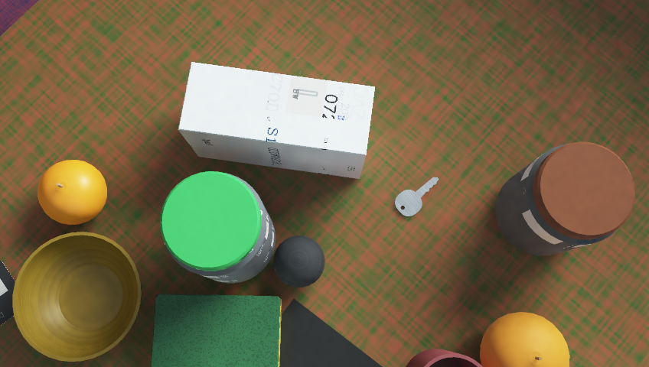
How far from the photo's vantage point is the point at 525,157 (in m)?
0.665

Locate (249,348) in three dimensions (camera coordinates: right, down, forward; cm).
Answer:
(-6.8, 14.9, 60.0)

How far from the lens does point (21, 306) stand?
600mm

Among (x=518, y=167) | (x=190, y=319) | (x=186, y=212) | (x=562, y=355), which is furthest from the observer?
(x=518, y=167)

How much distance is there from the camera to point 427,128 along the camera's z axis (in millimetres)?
671

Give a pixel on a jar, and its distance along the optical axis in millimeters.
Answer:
(217, 227), 512 millimeters

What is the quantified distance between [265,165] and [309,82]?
0.386ft

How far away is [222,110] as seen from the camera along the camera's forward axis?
0.571 m

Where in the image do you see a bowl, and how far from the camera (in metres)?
[76, 297], 0.632 metres

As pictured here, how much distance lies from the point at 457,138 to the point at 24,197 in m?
0.434

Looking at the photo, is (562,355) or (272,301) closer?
(562,355)

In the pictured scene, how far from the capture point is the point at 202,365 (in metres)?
0.597

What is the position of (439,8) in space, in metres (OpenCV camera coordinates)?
(0.121, -0.185, 0.697)

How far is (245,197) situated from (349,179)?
16.8 centimetres

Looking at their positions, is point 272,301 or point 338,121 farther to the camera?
point 272,301

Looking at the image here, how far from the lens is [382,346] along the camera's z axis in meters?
0.628

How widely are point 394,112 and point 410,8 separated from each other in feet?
0.380

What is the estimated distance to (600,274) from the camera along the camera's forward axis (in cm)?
64.2

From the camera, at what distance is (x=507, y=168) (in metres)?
0.663
